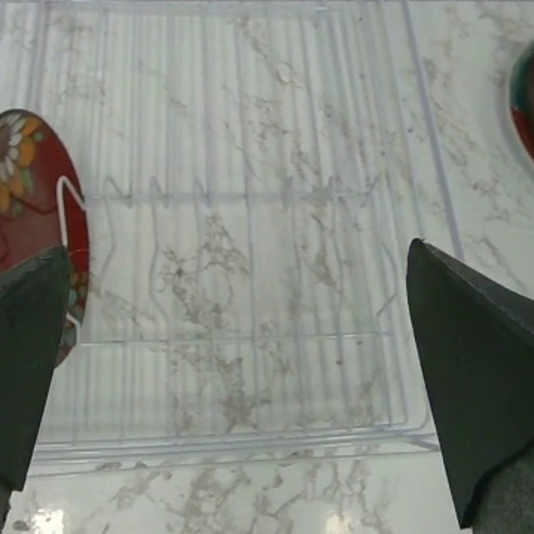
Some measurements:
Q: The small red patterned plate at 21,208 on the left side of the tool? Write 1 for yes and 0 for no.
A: 1
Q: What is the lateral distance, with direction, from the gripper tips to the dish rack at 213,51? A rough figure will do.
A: Left by 1 in.
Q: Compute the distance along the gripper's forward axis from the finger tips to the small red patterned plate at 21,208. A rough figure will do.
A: 5 in.
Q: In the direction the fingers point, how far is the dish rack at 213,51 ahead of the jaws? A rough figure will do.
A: 14 in.
